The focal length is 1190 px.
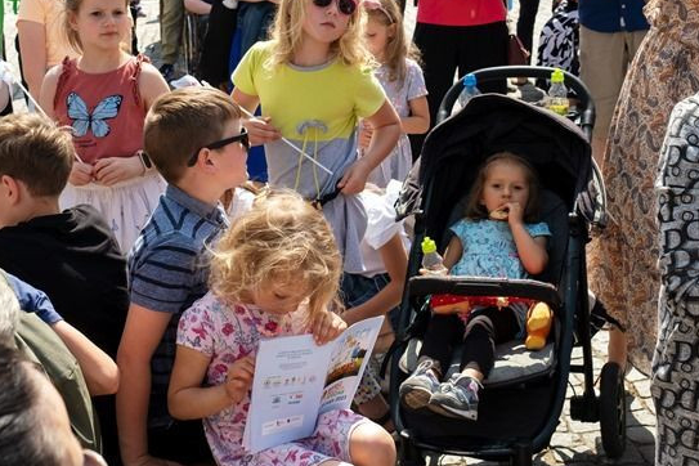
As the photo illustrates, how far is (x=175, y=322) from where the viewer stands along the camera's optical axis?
3223 mm

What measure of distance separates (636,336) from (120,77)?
7.35 feet

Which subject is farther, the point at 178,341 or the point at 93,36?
the point at 93,36

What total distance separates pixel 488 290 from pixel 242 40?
3.42m

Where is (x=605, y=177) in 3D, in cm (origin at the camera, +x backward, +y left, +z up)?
(-440, -95, 21)

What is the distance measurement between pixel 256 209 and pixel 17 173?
0.78 meters

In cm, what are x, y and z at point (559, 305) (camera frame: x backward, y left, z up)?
(-393, -69, -24)

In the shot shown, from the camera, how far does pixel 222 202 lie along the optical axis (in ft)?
12.2

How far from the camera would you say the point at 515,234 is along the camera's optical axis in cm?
425

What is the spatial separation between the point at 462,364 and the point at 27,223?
4.78 feet

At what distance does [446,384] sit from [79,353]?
1.25 meters

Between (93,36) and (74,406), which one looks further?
(93,36)

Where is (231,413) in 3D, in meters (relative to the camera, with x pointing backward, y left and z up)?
(-3.13, 0.31, -0.47)

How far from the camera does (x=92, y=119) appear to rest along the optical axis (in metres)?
4.68

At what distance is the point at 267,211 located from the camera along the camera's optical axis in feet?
9.79

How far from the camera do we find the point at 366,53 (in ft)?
15.5

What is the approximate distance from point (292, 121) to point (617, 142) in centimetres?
123

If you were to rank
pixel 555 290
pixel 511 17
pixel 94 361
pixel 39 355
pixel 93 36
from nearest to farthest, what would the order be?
1. pixel 39 355
2. pixel 94 361
3. pixel 555 290
4. pixel 93 36
5. pixel 511 17

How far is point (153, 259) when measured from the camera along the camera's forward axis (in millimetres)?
3207

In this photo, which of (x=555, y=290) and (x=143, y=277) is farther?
(x=555, y=290)

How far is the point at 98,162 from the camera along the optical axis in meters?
4.62

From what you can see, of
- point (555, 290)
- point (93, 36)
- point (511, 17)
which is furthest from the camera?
point (511, 17)

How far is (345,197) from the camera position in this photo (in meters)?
4.59
